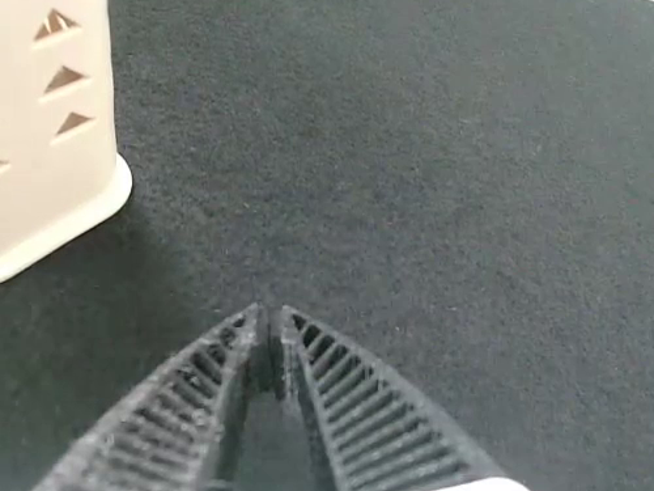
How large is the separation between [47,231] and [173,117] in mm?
73

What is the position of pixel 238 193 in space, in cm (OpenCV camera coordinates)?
(-3.4, -2.0, 22.6)

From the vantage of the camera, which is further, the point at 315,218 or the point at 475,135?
the point at 475,135

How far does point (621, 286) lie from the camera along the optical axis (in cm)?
24.3

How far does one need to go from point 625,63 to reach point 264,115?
0.217 m

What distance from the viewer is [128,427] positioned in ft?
0.319

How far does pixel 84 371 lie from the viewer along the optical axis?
0.578ft

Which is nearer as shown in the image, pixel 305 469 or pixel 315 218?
pixel 305 469

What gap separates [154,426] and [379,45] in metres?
0.243

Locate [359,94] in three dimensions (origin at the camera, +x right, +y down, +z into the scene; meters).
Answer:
(0.015, -0.069, 0.272)

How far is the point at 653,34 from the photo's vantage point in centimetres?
36.4

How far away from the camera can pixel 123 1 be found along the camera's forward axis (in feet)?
0.891

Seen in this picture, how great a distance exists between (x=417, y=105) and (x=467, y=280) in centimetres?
9.4

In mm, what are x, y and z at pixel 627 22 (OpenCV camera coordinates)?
(181, -134, 363)

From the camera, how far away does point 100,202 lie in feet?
0.667

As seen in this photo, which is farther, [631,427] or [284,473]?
[631,427]

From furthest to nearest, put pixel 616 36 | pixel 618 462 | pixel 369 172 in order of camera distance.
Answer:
pixel 616 36 → pixel 369 172 → pixel 618 462

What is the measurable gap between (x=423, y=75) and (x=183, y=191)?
0.137m

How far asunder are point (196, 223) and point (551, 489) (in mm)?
147

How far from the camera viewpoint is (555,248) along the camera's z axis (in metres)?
0.247

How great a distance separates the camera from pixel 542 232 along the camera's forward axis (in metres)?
0.250

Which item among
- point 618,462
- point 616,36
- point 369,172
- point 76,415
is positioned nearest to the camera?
point 76,415

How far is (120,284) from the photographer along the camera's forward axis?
0.637 feet
